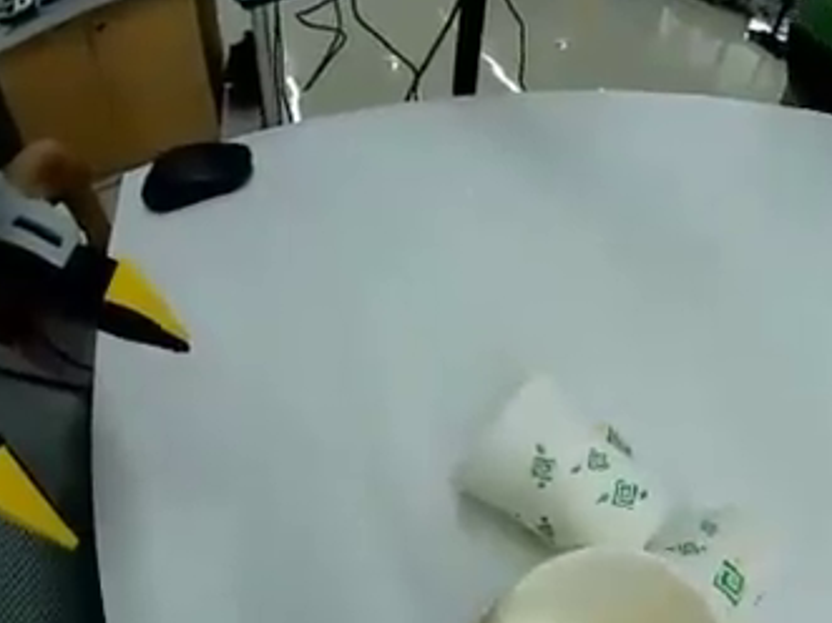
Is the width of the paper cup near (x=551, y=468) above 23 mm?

Yes.

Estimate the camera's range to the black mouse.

348 mm.

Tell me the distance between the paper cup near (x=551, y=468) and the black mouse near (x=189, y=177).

360 mm.

